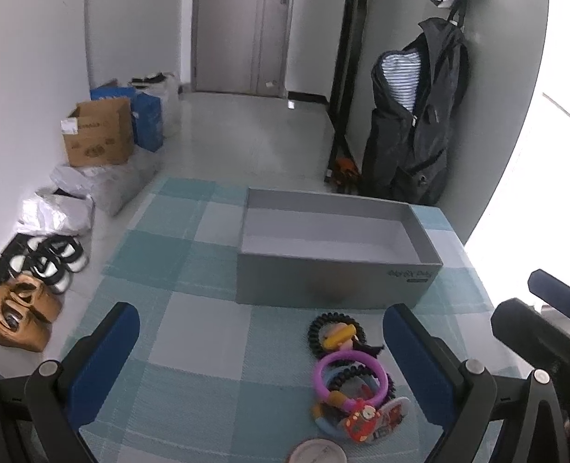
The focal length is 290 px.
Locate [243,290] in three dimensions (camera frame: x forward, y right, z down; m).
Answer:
(0.233, -0.034, 0.049)

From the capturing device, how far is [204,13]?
5.928ft

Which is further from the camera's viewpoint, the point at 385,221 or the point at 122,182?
the point at 122,182

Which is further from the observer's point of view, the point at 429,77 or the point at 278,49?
the point at 278,49

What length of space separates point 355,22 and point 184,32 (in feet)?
5.88

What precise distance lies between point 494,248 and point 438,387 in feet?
1.87

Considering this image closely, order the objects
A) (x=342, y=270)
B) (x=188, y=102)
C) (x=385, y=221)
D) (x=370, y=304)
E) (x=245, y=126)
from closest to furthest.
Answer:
(x=342, y=270), (x=370, y=304), (x=385, y=221), (x=245, y=126), (x=188, y=102)

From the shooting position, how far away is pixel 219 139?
1516 mm

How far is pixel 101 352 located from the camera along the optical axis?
0.07 m

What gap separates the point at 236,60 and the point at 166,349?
248.5cm

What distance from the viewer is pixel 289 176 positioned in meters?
1.27

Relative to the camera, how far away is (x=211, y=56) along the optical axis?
6.815 feet

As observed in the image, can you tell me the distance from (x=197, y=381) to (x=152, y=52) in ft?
6.58

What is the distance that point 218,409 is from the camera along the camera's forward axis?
0.557 feet

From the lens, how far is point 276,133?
66.01 inches

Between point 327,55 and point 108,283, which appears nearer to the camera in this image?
point 108,283

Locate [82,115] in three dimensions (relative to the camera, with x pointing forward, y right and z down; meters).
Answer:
(0.865, -0.803, -0.472)

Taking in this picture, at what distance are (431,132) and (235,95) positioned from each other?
215.1cm

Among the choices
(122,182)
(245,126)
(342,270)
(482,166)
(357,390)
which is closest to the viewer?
(357,390)

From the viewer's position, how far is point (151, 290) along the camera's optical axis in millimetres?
238

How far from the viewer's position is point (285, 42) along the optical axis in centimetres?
200.0

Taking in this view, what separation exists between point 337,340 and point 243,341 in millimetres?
75

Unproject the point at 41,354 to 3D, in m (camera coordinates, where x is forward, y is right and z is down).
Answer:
(0.472, -0.604, 0.320)
